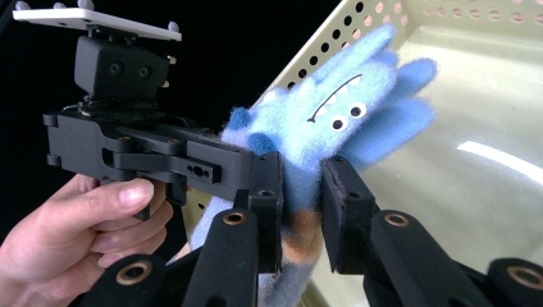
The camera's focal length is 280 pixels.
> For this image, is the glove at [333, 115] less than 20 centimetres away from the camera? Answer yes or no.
Yes
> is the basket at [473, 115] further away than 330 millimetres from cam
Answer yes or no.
No
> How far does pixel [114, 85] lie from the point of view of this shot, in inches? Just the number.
6.7
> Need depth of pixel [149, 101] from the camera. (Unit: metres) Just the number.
0.195
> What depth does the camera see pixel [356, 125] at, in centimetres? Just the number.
8.5
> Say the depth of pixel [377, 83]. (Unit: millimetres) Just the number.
82
